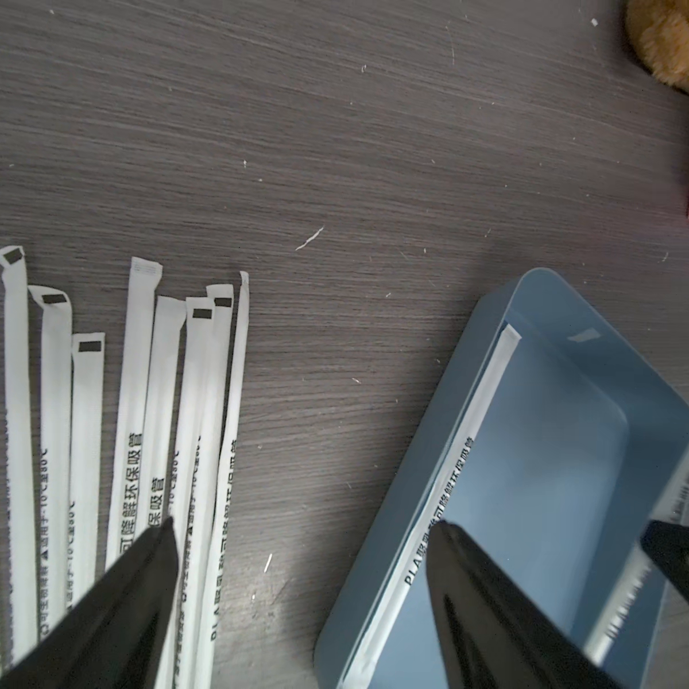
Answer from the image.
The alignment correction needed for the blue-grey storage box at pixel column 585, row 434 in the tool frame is 21.5 centimeters right and 10.0 centimeters down.
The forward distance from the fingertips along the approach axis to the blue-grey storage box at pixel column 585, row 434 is 15.8 centimeters.
